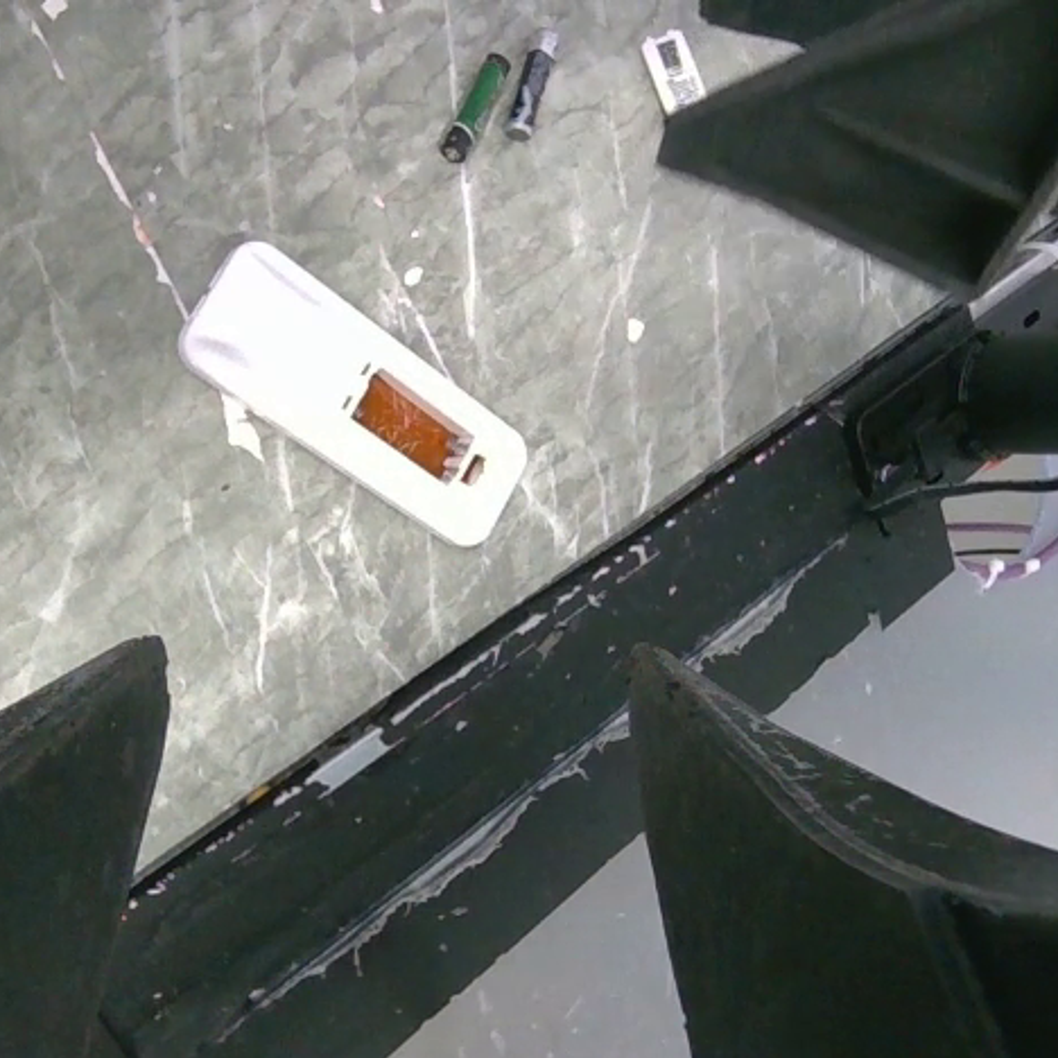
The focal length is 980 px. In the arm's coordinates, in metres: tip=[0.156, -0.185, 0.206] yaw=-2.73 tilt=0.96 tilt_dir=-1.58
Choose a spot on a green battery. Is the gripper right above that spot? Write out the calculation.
Green battery: pixel (469, 125)
Spot straight below the gripper: (120, 577)
Error right in the image: about 0.121 m
Error up in the image: about 0.164 m
Image right, in the arm's axes = (cos(yaw), sin(yaw)) = (cos(-2.73), sin(-2.73)) = (-0.916, -0.400)
Image up, in the arm's axes = (-sin(yaw), cos(yaw)) = (0.400, -0.916)
Move = error right * image right + error up * image up = 0.121 * (-0.916, -0.400) + 0.164 * (0.400, -0.916) = (-0.045, -0.199) m
Target = tip + move = (0.156, -0.185) + (-0.045, -0.199) = (0.111, -0.384) m
Length of the move = sqrt((-0.045)^2 + (-0.199)^2) = 0.204 m
Lined up (within 0.02 m)? 0.204 >= 0.02, so no
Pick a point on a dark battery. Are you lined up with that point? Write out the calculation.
Dark battery: pixel (541, 57)
Spot straight below the gripper: (120, 577)
Error right in the image: about 0.155 m
Error up in the image: about 0.198 m
Image right, in the arm's axes = (cos(yaw), sin(yaw)) = (cos(-2.73), sin(-2.73)) = (-0.916, -0.400)
Image up, in the arm's axes = (-sin(yaw), cos(yaw)) = (0.400, -0.916)
Move = error right * image right + error up * image up = 0.155 * (-0.916, -0.400) + 0.198 * (0.400, -0.916) = (-0.063, -0.243) m
Target = tip + move = (0.156, -0.185) + (-0.063, -0.243) = (0.093, -0.428) m
Length of the move = sqrt((-0.063)^2 + (-0.243)^2) = 0.251 m
Lined up (within 0.02 m)? 0.251 >= 0.02, so no
